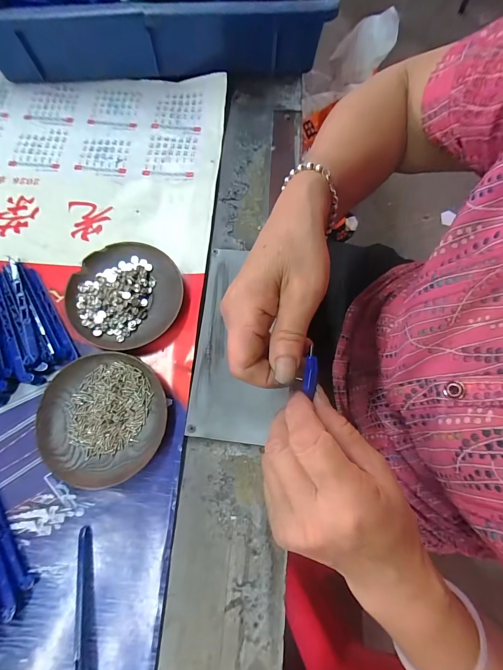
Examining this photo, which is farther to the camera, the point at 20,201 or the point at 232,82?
the point at 232,82

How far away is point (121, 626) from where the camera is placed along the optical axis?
0.237 metres

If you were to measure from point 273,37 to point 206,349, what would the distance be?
385 mm

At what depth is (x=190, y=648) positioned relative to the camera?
0.775 ft

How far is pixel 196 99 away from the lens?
40.2cm

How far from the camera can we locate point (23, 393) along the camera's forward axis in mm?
292

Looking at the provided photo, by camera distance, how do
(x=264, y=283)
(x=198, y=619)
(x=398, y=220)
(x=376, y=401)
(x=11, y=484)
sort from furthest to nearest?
1. (x=398, y=220)
2. (x=376, y=401)
3. (x=11, y=484)
4. (x=198, y=619)
5. (x=264, y=283)

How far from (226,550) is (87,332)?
238 mm

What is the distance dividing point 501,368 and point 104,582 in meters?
0.358

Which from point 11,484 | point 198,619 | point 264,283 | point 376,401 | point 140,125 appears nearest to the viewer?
point 264,283

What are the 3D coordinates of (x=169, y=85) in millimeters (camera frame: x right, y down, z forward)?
(-107, -324, 409)

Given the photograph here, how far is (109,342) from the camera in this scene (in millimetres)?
295

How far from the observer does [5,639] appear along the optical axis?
0.234 m

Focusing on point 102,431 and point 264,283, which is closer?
point 264,283

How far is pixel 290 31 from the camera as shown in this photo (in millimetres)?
371

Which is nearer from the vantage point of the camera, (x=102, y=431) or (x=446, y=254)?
(x=446, y=254)

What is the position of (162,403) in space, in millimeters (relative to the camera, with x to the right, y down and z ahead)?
(-84, 65, 284)

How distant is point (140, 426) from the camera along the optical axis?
0.278m

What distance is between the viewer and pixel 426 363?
0.274 m

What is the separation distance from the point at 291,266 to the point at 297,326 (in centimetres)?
3.5

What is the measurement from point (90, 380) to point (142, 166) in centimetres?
26.2

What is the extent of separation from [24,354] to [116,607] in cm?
23.5

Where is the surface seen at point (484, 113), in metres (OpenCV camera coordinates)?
(0.163, -0.155, 0.225)
